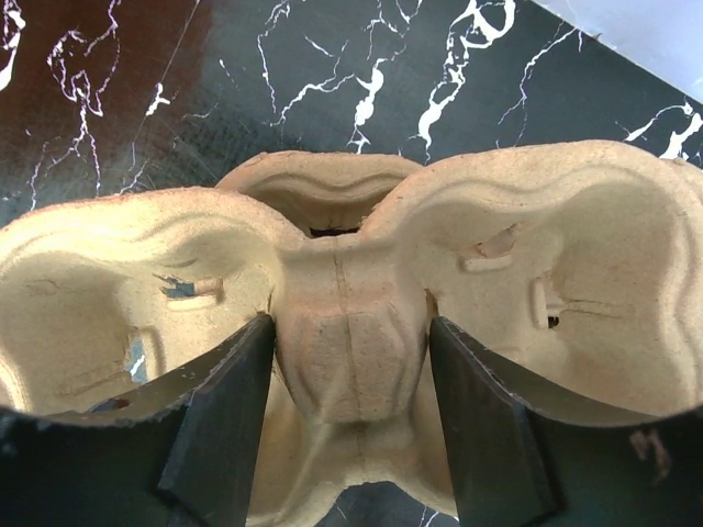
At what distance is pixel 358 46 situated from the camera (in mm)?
215

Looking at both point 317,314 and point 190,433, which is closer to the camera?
point 190,433

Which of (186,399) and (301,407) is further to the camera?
(301,407)

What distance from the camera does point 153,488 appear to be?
6.2cm

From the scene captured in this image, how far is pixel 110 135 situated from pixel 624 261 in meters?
0.224

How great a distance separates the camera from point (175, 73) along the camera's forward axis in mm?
207

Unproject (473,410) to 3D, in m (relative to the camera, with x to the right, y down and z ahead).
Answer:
(0.026, 0.031, 0.093)

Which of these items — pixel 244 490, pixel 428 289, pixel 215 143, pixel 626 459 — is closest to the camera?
pixel 626 459

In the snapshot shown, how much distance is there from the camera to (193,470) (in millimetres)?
75

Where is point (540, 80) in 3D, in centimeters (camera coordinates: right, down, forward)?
(9.8, -10.0, 22.7)

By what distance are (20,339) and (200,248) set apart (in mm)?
58

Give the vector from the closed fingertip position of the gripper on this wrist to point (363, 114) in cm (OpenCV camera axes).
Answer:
(0.5, -9.8, 7.0)

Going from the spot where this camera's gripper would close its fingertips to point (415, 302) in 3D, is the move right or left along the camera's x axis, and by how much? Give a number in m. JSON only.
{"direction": "right", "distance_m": 0.019}

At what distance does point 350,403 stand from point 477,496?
0.129ft

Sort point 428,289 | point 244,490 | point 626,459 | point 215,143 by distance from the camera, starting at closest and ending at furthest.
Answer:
point 626,459 → point 244,490 → point 428,289 → point 215,143

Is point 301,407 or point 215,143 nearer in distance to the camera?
point 301,407

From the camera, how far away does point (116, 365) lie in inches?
5.79

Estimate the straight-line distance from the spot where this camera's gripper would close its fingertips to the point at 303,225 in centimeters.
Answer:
4.2

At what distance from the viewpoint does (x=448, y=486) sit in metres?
0.118

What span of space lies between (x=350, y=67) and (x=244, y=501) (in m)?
0.194

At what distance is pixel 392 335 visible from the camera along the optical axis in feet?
0.375

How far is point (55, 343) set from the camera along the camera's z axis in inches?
5.08

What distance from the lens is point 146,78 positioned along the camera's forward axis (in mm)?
206

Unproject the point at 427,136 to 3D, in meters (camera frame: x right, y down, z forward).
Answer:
(0.037, -0.068, 0.224)

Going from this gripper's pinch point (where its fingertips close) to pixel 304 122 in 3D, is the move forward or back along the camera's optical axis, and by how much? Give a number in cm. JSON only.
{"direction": "forward", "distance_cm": 6.7}

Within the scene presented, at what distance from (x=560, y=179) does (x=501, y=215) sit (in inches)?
0.69
